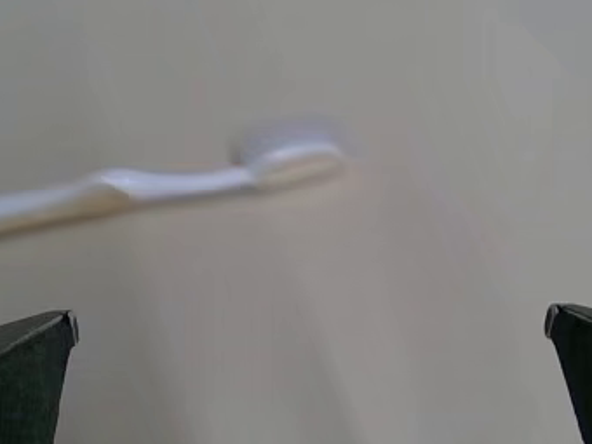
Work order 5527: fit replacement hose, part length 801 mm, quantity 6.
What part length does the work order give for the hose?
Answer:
The part length given is 801 mm.
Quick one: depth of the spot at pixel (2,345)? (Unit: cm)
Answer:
7.9 centimeters.
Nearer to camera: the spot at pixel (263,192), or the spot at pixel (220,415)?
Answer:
The spot at pixel (220,415).
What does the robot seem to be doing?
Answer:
Reaching to pick up a toothbrush
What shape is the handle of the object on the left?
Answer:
It is long and thin, with a slight bend.
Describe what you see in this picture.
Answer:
A blurry white and tan toothbrush lies on a plain pale surface, with two dark gripper fingers at the lower corners.
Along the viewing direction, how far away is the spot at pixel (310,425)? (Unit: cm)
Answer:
17.0 centimeters.
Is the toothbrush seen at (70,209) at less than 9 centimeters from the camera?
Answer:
No.
